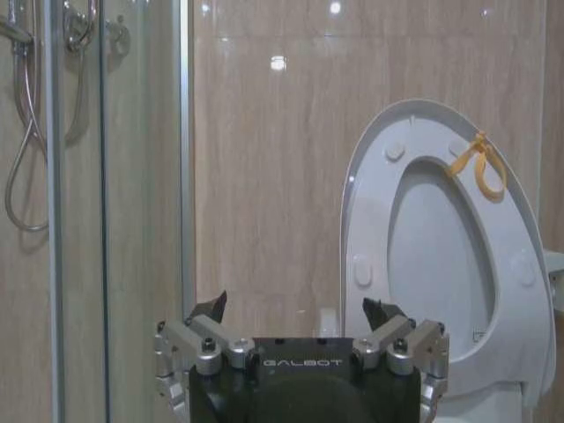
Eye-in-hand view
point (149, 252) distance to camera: 68 cm
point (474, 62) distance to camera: 83 cm
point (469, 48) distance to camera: 83 cm
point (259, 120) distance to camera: 86 cm
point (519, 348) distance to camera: 51 cm
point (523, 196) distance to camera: 54 cm
